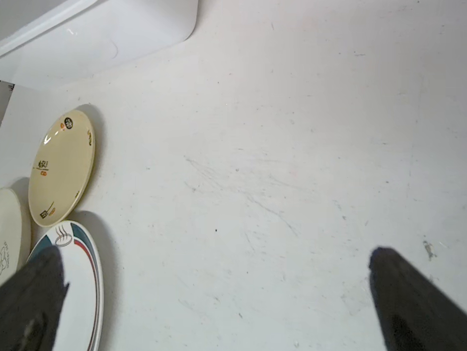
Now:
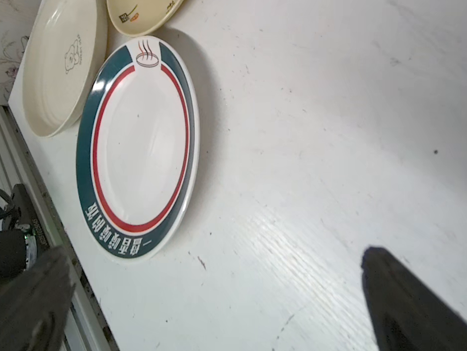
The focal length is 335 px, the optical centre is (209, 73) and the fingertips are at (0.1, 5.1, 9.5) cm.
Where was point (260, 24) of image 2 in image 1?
[132, 190]
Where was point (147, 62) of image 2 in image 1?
[64, 242]
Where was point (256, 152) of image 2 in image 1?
[140, 275]
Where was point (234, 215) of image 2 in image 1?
[134, 330]
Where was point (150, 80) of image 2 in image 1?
[67, 256]
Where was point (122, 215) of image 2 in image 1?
out of view
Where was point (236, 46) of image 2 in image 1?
[121, 208]
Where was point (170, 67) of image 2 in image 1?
[80, 239]
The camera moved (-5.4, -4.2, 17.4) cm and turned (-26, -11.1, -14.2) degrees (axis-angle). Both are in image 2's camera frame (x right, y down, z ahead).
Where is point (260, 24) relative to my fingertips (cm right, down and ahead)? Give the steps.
Same point in image 1: (132, 190)
Lens distortion: small
Corrected for the turn = (132, 190) rotated by (26, 11.1, 14.2) degrees = (194, 20)
Disparity in x = 194 − 260 = -66 px
Pixels from centre = 194 − 209 = -15 px
Depth = (focal length × move right − pixels from centre × move ahead) / disparity = (335 × (-5.4) − (-15) × 17.4) / (-66) = (-1809 − (-261)) / (-66) = -1548 / (-66) = 23.5 cm
Right of the camera ≈ 3.5 cm
Down from the camera ≈ -3.2 cm
Offset = (right, down, depth) − fingertips = (3.5, -3.2, 23.5) − (0.1, 5.1, 9.5) = (3.4, -8.3, 14.0) cm
Between the fingers? no
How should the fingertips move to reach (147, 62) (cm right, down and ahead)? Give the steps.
Same point in image 1: (64, 242)
Lens distortion: small, but non-square pixels can throw off triangulation
Depth ≈ 31.0 cm
Right of the camera = (x − centre x) × depth / focal length = (147 − 209) × 31.0 / 335 = -5.7 cm
Down from the camera = (y − centre y) × depth / focal length = (62 − 73) × 31.0 / 335 = -1.0 cm
Offset = (right, down, depth) − fingertips = (-5.7, -1.0, 31.0) − (0.1, 5.1, 9.5) = (-5.8, -6.1, 21.5) cm
Between the fingers? no
